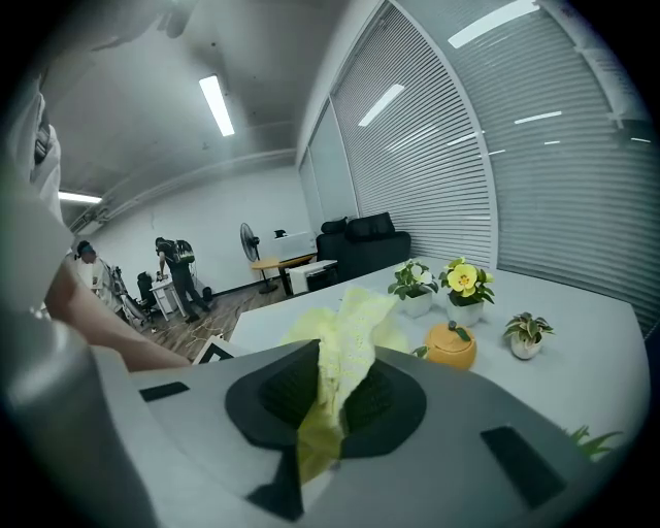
Operator: quick check: point (x=341, y=166) or point (x=216, y=303) closer to cam? Tell me briefly.
Robot: Closer: point (x=341, y=166)
Operator: Tell me how far into the scene point (x=212, y=231) sits, measured from the camera. Use meters. A rough figure will do. Tell me briefly.
Robot: Somewhere near 2.9 metres.
Operator: Is point (x=298, y=206) at a shallower depth than point (x=416, y=284)?
Robot: no
Operator: Let me know the depth of point (x=333, y=120). Use meters. A rough figure will do. Tell me briefly.
Robot: Its depth is about 1.3 metres.
Operator: What's the range from the camera to point (x=223, y=201) in meters? A rough figure will do. Tell me briefly.
Robot: 2.9 metres.
Operator: Distance between point (x=216, y=303) and point (x=333, y=120) please
Use meters. A rough figure will do. Tell me briefly.
Robot: Close to 3.6 metres.
